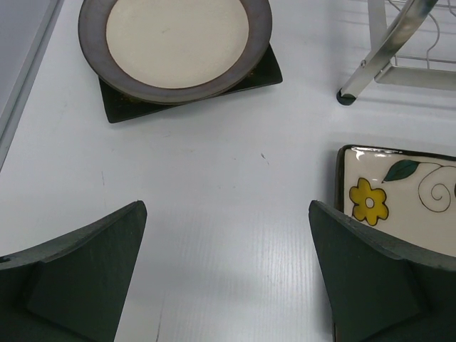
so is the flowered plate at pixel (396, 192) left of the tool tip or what No
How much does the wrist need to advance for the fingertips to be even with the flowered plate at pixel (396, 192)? About 9.4 centimeters
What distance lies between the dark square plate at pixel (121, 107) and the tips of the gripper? About 22.3 centimeters
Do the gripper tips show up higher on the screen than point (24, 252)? Yes
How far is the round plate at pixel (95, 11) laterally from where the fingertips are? Left: 15.8 centimeters
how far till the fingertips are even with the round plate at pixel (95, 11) About 27.7 centimeters
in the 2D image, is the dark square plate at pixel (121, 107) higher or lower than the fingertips Higher
